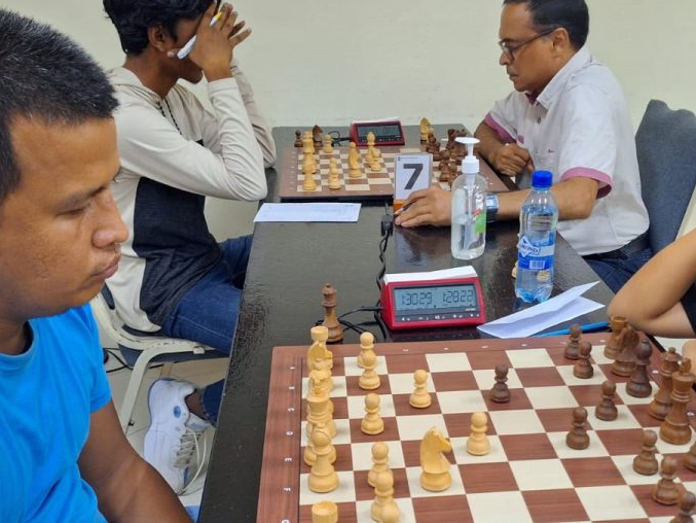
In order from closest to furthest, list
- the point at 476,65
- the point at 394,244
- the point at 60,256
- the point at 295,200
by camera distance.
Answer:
the point at 60,256 → the point at 394,244 → the point at 295,200 → the point at 476,65

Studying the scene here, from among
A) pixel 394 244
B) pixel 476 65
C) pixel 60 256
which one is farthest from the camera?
pixel 476 65

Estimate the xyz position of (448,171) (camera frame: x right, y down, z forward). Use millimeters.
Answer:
(322, -283, 2706)

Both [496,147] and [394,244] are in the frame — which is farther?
[496,147]

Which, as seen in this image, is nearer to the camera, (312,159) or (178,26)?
(178,26)

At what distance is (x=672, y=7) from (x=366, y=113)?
141cm

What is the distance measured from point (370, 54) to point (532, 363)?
8.42ft

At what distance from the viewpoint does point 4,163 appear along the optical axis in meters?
0.94

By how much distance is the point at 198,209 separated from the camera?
252 cm

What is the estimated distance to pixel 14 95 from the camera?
3.10 feet

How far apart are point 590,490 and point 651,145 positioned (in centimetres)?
206

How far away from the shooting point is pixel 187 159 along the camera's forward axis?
7.52 feet

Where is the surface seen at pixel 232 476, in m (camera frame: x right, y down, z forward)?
(-0.16, 0.29, 1.15)

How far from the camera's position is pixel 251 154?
2481 mm

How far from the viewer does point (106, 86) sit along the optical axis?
106cm

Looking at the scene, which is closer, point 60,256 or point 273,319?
point 60,256

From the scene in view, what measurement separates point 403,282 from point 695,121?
4.97 feet

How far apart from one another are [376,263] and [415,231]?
27 centimetres

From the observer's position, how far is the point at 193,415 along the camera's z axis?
99.7 inches

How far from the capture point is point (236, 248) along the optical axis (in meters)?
2.92

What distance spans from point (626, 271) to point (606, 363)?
1256 mm

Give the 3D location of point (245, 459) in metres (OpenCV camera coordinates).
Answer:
(-0.14, 0.28, 1.18)

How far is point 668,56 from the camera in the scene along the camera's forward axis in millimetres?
3758
